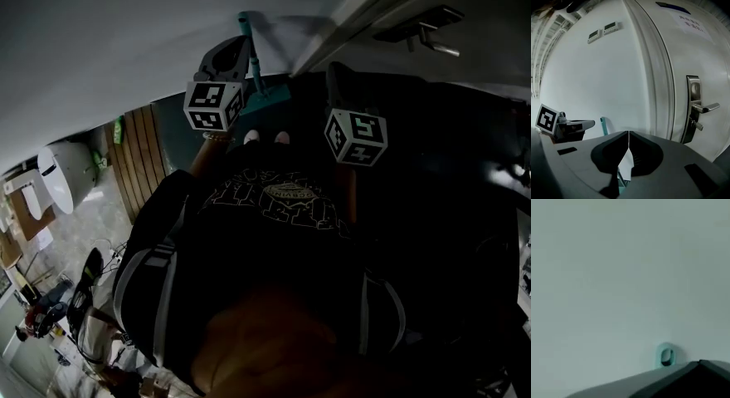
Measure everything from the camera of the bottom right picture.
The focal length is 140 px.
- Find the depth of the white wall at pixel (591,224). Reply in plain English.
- Depth: 12.5cm.
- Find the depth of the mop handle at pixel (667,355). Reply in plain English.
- Depth: 15.3cm.
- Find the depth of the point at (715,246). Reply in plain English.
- Depth: 15.3cm.
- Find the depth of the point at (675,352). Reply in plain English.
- Depth: 15.5cm.
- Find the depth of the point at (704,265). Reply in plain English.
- Depth: 15.3cm.
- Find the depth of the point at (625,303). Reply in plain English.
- Depth: 13.9cm.
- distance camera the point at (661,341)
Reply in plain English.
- 15.1cm, roughly.
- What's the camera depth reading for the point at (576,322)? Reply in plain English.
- Looks like 13.2cm.
